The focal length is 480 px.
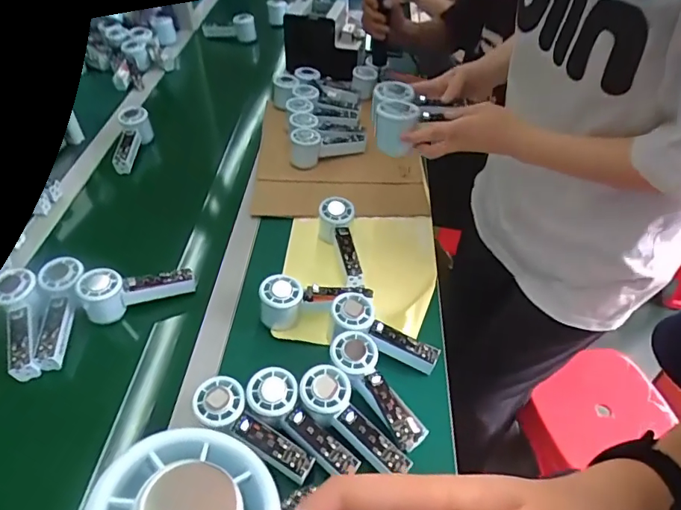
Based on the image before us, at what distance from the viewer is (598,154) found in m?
0.581

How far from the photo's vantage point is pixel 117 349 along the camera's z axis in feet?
2.327

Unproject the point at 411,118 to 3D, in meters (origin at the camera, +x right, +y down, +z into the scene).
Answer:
(0.092, -0.179, 0.631)

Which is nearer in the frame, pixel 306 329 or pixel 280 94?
pixel 306 329

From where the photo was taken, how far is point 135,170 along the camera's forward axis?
924 mm

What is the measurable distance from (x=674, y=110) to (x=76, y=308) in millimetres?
769

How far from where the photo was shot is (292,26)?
3.579ft

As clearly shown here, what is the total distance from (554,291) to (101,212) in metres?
0.948

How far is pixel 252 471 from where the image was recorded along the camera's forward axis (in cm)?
16.6

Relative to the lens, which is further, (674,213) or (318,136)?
(318,136)

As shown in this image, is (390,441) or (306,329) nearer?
(390,441)

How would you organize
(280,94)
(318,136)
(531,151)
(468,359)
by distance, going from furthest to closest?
1. (468,359)
2. (280,94)
3. (318,136)
4. (531,151)

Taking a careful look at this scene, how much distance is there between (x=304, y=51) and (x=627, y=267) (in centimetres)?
83.1

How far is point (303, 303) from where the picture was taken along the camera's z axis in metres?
0.661

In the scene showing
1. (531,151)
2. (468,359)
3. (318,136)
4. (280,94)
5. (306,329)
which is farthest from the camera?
(468,359)

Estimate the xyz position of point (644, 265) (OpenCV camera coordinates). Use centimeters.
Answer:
(41.7, 1.5, 66.0)

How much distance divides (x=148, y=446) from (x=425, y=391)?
1.711 feet

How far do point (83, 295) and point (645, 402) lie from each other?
3.338ft

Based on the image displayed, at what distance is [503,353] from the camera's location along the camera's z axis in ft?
3.737

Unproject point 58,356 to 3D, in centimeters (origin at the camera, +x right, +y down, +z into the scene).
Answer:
(-35.8, 12.9, 61.3)

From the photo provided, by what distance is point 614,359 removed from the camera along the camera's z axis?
1.036 meters

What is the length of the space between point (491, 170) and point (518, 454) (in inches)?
37.13

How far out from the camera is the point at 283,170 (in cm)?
89.5
